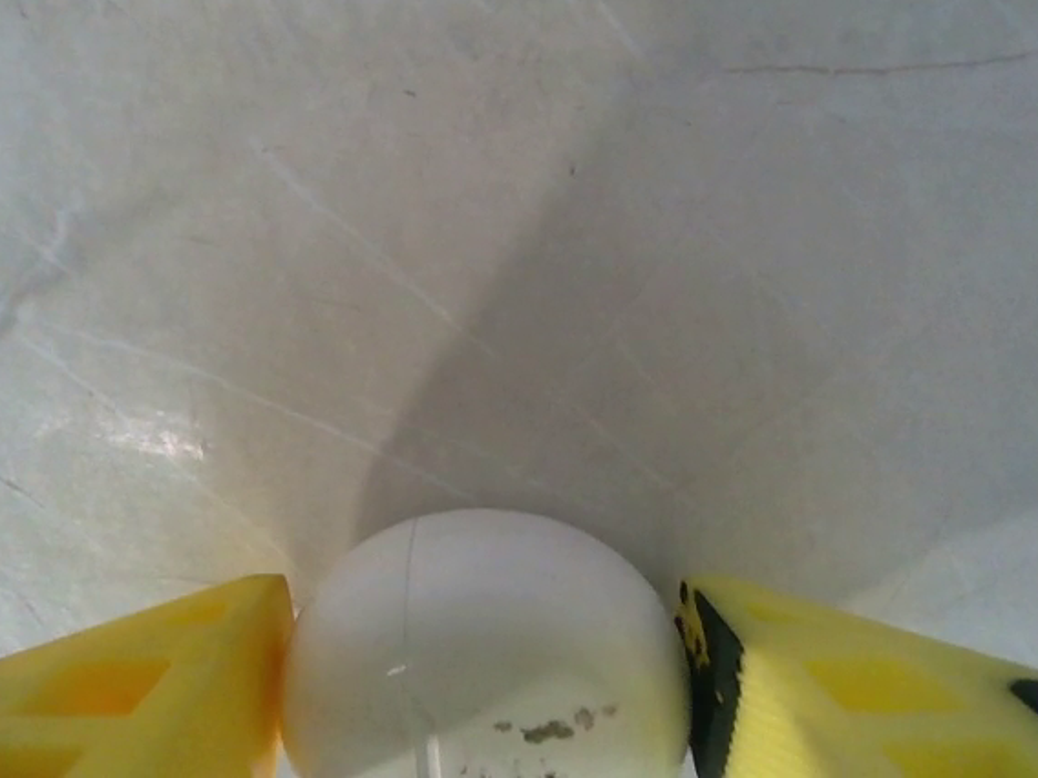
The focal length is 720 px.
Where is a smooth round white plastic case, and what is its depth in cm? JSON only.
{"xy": [485, 634], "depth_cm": 7.6}
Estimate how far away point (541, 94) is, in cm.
7.3
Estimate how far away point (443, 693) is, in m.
0.08
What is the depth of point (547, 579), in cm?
7.8
